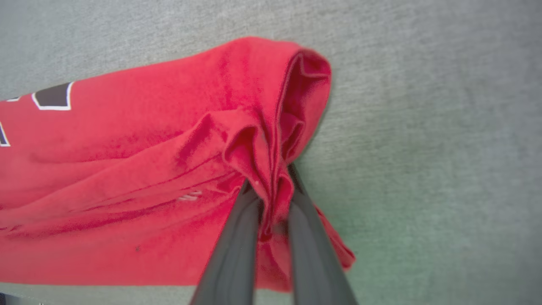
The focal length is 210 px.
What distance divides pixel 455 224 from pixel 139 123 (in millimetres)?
157

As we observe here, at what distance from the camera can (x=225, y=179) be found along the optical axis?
0.10 metres

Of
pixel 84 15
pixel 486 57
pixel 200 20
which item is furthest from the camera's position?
pixel 84 15

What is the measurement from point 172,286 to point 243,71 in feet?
0.42

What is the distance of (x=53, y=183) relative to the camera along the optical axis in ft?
0.41

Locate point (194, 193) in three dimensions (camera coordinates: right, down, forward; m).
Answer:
(-0.040, 0.022, 0.108)

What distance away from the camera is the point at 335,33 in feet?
0.31

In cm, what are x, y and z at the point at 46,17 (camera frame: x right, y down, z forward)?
(-17.4, -10.5, 14.8)

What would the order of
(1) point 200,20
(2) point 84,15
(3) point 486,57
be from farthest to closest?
(2) point 84,15 > (1) point 200,20 > (3) point 486,57

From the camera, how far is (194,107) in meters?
0.10

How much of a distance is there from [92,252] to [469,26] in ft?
0.77

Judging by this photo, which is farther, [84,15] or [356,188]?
[84,15]

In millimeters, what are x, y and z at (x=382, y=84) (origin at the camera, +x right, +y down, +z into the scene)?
(49, -29, 89)

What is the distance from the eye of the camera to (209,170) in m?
0.10

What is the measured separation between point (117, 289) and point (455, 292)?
188 millimetres

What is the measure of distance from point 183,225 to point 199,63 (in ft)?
0.28

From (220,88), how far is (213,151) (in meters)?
0.03

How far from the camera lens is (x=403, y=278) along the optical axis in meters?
0.09

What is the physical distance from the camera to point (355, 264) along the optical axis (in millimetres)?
93

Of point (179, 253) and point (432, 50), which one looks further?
point (179, 253)

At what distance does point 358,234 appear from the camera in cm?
9.3

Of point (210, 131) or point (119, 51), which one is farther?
point (119, 51)

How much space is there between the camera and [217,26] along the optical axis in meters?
0.11
